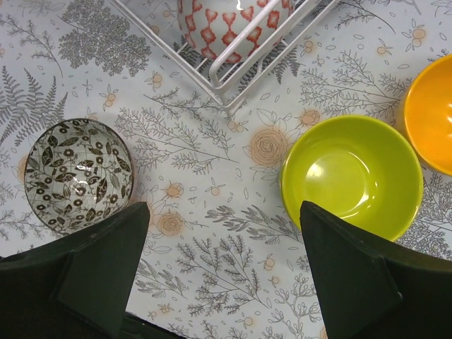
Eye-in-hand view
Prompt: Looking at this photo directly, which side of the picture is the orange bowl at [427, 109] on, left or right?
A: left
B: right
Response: B

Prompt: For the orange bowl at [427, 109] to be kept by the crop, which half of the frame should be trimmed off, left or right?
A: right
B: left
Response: B

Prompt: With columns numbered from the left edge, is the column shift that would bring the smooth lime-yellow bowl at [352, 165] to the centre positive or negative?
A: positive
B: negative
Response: B

